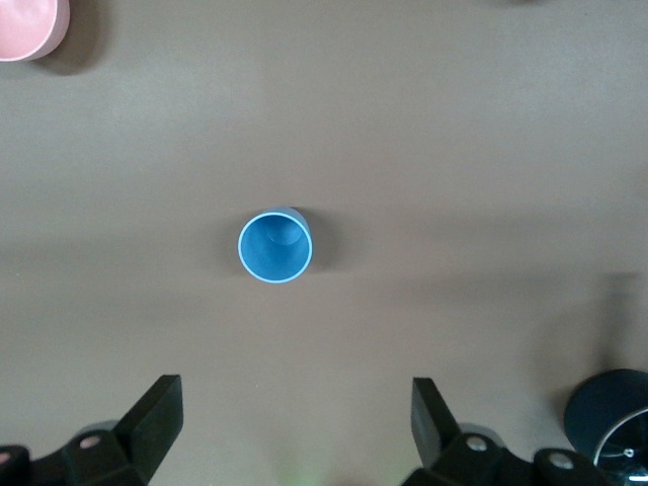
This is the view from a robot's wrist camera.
Looking at the spot at pixel (195, 74) and the spot at pixel (142, 407), what sits nearer the lens is the spot at pixel (142, 407).
Along the camera's viewing axis, the spot at pixel (290, 147) is 49 centimeters out.
The distance separating the spot at pixel (195, 74) and the spot at pixel (398, 235) is roughly 32 centimeters.
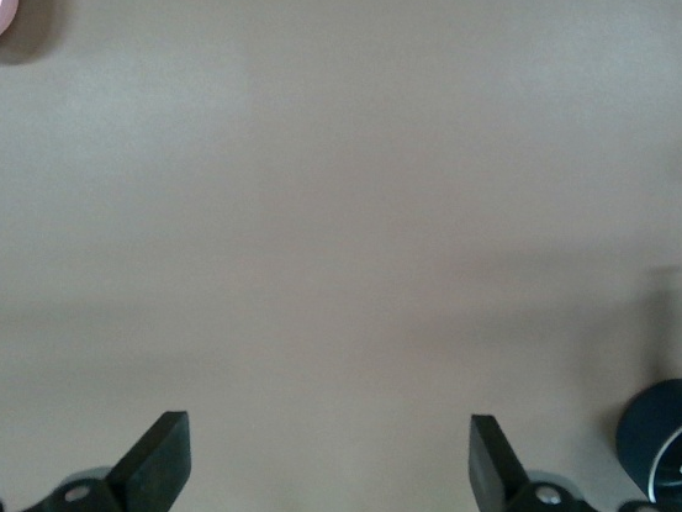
Along the camera's viewing axis, the spot at pixel (352, 239) is 55 centimeters out.
The distance separating the spot at pixel (152, 79) and the spot at pixel (255, 396) is roughly 38 centimeters.
